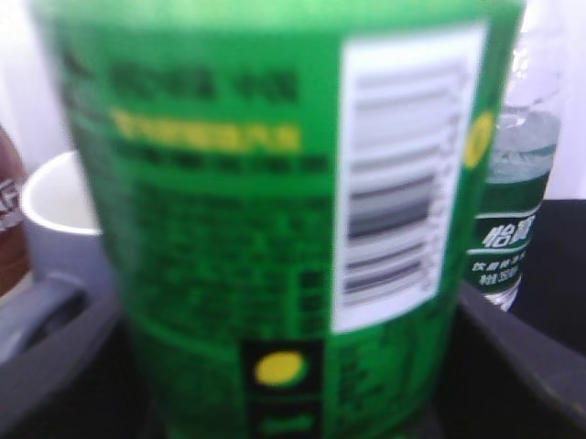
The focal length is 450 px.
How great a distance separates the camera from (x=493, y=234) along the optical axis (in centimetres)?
16.4

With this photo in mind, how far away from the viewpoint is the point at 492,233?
0.164 meters

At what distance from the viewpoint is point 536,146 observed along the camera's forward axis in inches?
6.23

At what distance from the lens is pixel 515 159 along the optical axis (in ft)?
0.513

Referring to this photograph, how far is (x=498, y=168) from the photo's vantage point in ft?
0.509

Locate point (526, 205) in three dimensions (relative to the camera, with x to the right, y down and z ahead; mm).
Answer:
(83, 1, 162)

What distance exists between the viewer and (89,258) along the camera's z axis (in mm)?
126

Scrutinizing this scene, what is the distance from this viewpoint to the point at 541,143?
0.523 ft

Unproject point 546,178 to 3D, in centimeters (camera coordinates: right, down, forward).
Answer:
(9.2, -0.9, 16.5)

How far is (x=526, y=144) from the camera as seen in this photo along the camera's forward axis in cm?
15.7

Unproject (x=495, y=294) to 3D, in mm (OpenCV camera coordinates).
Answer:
(79, 36, 177)

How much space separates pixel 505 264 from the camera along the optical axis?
0.171m
